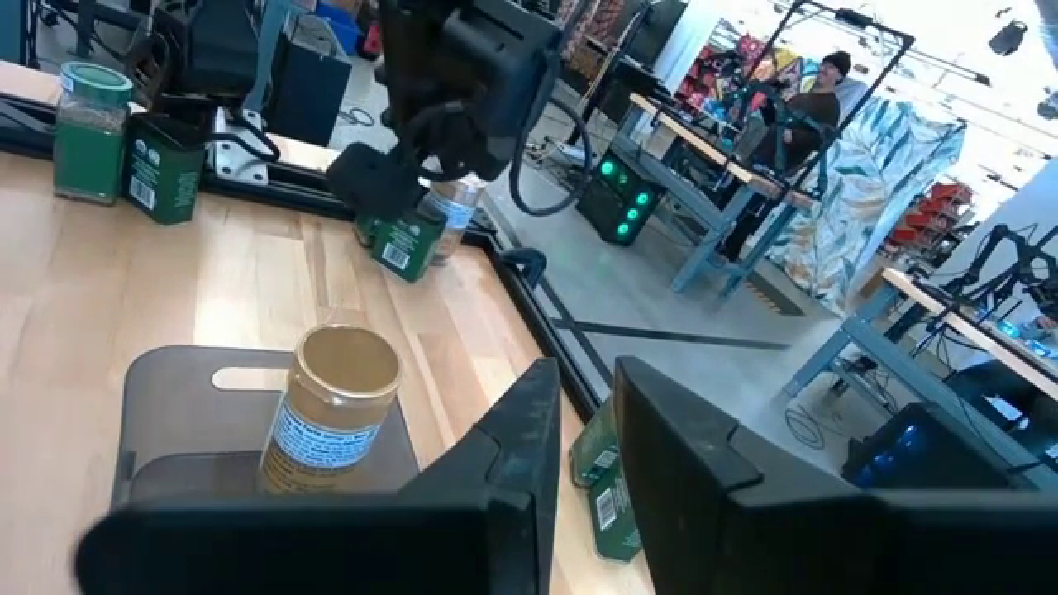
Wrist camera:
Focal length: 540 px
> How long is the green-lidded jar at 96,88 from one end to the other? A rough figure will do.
11cm
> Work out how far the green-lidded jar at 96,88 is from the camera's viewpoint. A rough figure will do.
41cm
